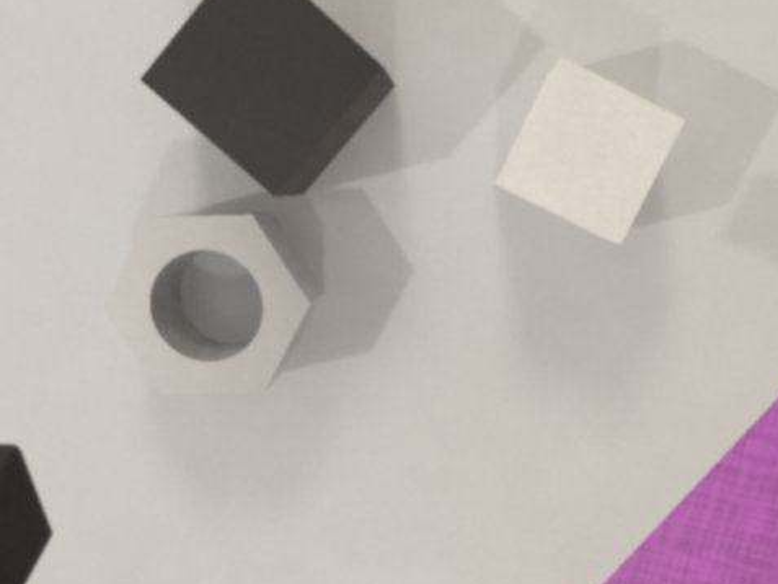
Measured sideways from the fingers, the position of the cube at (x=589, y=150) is 24 millimeters to the right.
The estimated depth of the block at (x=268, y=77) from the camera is 161 millimeters.
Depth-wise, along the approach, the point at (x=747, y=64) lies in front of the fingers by 126 millimeters.
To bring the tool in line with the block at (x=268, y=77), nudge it left.
